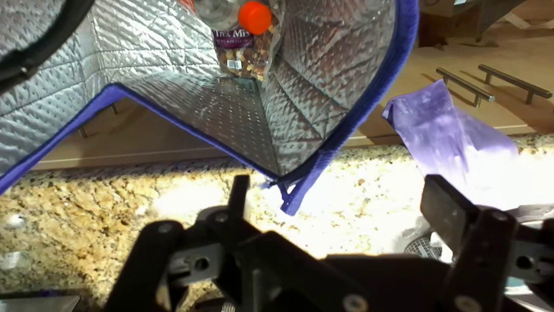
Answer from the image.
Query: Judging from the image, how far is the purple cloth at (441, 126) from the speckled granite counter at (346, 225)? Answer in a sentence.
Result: From the purple cloth at (441, 126) to the speckled granite counter at (346, 225) it is 17.5 cm.
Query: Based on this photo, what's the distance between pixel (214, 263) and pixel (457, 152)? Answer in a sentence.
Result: The straight-line distance between pixel (214, 263) and pixel (457, 152) is 34.7 cm.
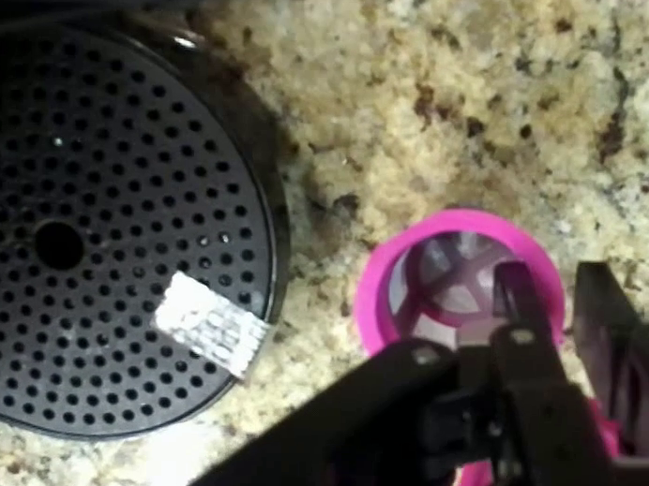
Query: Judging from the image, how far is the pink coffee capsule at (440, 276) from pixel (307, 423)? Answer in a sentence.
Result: From the pink coffee capsule at (440, 276) to pixel (307, 423) it is 10.5 cm.
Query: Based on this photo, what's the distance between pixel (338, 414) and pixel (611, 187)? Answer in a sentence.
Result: The straight-line distance between pixel (338, 414) and pixel (611, 187) is 12.8 cm.
